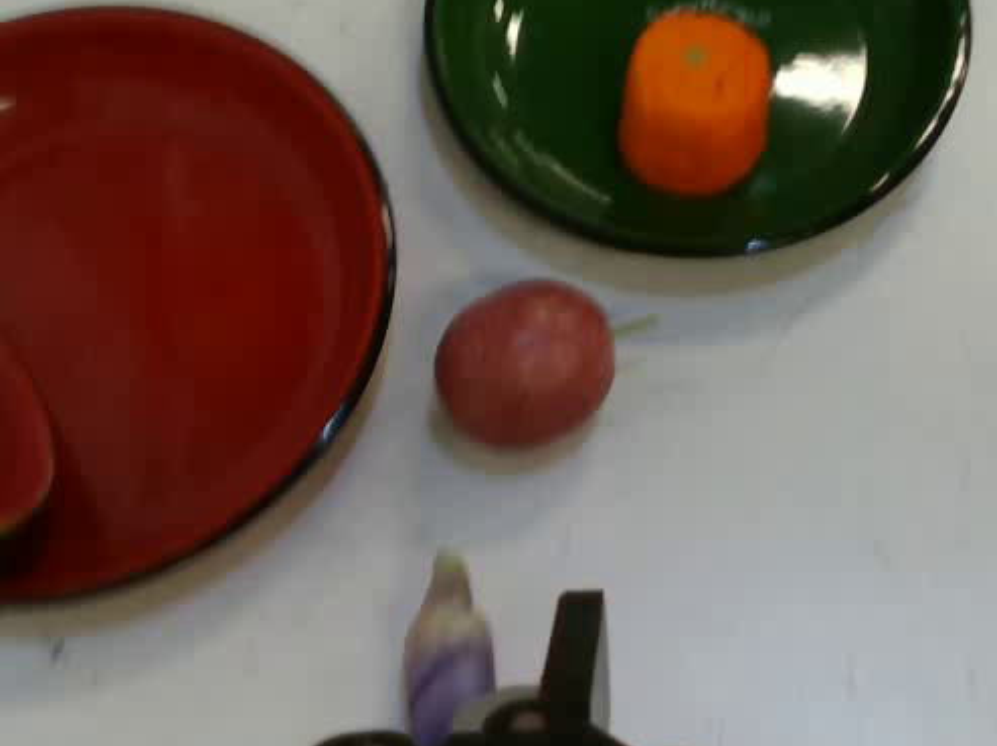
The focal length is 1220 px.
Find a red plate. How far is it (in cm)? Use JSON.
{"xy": [205, 267], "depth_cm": 49.0}
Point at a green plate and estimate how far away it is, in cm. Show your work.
Position in the image: (524, 69)
Edges: (435, 91), (961, 91)
Size in pixels = 961 − 435 = 526 px
Real size ≈ 21.3 cm
Distance = focal length × real size / size in pixels = 1220 × 21.3 / 526 = 49.4 cm
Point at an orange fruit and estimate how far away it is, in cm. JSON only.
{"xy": [696, 102], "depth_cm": 47.5}
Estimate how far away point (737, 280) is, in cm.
49.6
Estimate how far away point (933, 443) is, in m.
0.470
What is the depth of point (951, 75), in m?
0.504
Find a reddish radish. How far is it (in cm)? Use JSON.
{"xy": [524, 360], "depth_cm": 42.6}
